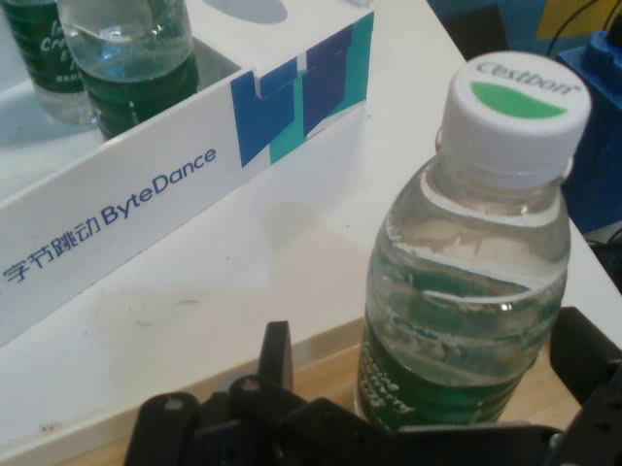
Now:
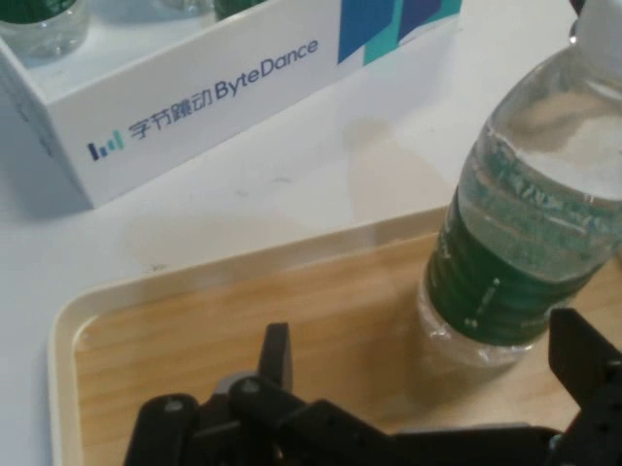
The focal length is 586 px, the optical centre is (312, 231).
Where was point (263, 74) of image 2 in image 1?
[157, 191]
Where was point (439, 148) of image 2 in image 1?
[357, 244]
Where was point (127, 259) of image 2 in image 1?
[12, 422]
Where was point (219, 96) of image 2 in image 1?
[107, 222]
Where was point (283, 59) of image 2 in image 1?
[178, 173]
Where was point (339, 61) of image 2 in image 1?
[243, 164]
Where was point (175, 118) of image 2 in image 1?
[58, 253]
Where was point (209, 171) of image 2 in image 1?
[107, 301]
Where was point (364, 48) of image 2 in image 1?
[269, 147]
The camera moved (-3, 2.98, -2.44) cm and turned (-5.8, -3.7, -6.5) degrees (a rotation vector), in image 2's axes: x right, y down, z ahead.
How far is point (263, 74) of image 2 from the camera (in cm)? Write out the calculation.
In image 1: (157, 191)
Lens distortion: small
With the camera's turn undone = (157, 191) rotated by (5.8, 3.7, 6.5) degrees = (204, 117)
Disparity in x = 204 - 263 = -59 px
Pixels from centre = 204 - 312 = -108 px
Depth = (focal length × move right - pixels from centre × move ahead) / disparity = (586 × (-3) - (-108) × (-2.44)) / (-59) = (-1758 - 263.52) / (-59) = -2021.52 / (-59) = 34.3 cm
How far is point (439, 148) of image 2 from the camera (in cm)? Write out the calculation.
In image 1: (357, 244)
Lens distortion: small
With the camera's turn undone = (357, 244) rotated by (5.8, 3.7, 6.5) degrees = (397, 192)
Disparity in y = 192 - 148 = 44 px
Pixels from centre = 192 - 231 = -39 px
Depth = (focal length × move down - pixels from centre × move ahead) / disparity = (586 × 2.98 - (-39) × (-2.44)) / 44 = (1746.28 - 95.16) / 44 = 1651.12 / 44 = 37.5 cm
